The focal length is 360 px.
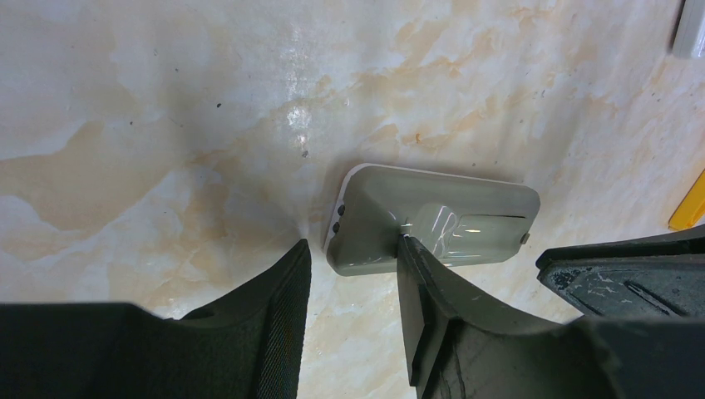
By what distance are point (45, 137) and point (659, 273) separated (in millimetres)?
235

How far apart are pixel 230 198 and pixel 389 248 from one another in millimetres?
67

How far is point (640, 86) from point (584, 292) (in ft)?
0.569

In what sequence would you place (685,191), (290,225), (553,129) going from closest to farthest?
(290,225) < (553,129) < (685,191)

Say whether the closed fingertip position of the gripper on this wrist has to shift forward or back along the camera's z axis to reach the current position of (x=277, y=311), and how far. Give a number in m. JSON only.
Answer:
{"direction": "back", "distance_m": 0.062}

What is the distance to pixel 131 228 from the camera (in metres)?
0.112

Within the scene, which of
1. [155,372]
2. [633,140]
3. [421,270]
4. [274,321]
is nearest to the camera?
[155,372]

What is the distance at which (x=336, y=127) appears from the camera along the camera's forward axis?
0.136m

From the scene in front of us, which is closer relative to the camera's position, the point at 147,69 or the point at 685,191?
the point at 147,69

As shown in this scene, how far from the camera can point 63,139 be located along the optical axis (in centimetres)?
9.4

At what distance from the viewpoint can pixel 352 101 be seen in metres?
0.135

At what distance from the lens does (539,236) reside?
0.270 m

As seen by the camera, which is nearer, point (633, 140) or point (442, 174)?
point (442, 174)

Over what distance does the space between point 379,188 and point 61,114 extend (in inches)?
3.92

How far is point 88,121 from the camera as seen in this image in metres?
0.095

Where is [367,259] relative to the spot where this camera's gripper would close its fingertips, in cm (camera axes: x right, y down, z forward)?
(0.4, 0.6, 0.1)

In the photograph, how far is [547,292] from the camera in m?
0.331

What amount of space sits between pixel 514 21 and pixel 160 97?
0.150 m

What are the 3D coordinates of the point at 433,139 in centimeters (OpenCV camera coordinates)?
(3.5, -2.8, 16.7)

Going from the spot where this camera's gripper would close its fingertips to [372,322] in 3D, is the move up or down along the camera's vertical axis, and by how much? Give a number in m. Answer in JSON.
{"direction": "down", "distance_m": 0.050}

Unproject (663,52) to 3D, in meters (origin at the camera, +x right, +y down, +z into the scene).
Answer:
(0.215, -0.104, 0.251)

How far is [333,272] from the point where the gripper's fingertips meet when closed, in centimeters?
2.7

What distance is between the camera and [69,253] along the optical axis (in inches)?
4.17

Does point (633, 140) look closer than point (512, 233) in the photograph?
No

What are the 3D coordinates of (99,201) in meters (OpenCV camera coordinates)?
(-0.076, 0.001, 0.104)

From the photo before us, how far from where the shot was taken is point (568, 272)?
0.177m

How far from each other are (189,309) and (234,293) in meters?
0.060
